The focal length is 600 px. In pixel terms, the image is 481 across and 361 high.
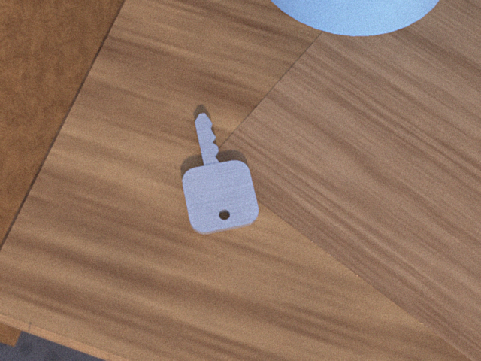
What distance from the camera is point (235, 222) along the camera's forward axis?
21.2cm

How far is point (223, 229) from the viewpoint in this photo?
211mm

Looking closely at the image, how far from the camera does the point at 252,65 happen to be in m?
0.239

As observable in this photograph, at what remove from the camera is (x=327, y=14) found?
23.6cm

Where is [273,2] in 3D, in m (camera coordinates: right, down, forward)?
(0.014, -0.074, 0.250)

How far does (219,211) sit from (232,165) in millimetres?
18

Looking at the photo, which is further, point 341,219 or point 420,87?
point 420,87

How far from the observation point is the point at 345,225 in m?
0.216

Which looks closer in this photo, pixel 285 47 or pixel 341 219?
pixel 341 219

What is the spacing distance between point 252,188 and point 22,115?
502 mm

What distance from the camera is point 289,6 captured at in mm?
244

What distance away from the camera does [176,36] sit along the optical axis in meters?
0.243

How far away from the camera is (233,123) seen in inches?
9.04

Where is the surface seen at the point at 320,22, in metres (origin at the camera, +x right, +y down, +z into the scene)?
(0.032, -0.064, 0.242)

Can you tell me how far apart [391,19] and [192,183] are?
10.4 cm

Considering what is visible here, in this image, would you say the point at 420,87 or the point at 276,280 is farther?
the point at 420,87

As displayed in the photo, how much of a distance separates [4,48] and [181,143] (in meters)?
0.417

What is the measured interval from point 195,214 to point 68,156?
5.3 centimetres

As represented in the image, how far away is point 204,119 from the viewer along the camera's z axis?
227 millimetres

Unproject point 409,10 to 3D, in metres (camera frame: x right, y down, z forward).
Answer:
(0.067, -0.067, 0.237)
